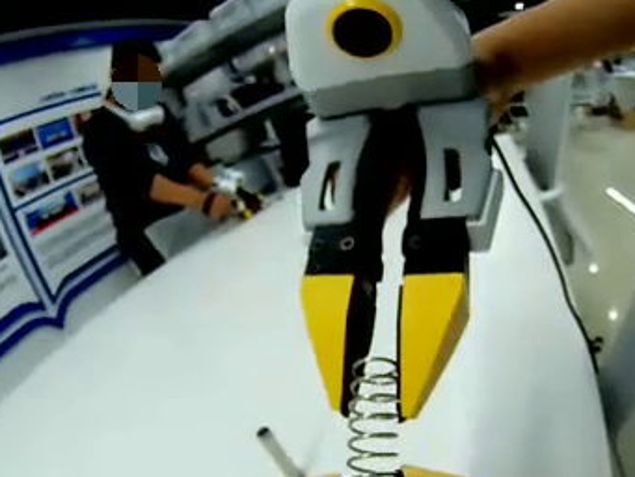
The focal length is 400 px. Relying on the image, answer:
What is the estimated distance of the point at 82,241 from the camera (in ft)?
6.915

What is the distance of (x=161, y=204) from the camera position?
1356 mm

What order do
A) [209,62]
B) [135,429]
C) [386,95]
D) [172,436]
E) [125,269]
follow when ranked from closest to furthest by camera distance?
[386,95] < [172,436] < [135,429] < [125,269] < [209,62]

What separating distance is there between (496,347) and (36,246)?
7.609 ft

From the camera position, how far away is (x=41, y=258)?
6.069 feet

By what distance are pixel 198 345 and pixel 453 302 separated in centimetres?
52.6

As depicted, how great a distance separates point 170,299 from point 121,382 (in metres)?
0.342

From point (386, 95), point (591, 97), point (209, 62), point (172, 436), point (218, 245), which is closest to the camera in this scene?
point (386, 95)

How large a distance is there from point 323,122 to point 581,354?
0.902 feet

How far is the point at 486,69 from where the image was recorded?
191mm

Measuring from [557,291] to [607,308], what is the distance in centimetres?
130.0

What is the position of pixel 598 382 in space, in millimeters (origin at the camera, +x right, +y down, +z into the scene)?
(225, 111, 243)

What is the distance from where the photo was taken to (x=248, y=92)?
7.447 feet

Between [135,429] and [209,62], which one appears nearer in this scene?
[135,429]

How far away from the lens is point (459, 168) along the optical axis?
0.144 meters

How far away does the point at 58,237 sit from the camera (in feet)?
6.439

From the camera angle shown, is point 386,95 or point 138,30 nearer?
point 386,95

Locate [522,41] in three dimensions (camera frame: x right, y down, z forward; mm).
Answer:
(119, -125, 196)

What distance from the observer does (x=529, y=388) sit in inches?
10.17

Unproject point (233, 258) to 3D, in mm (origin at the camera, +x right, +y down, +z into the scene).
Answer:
(-212, 46, 982)

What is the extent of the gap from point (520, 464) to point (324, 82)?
0.250 meters

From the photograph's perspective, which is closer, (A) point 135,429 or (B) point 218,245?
(A) point 135,429

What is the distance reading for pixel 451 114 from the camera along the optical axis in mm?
152
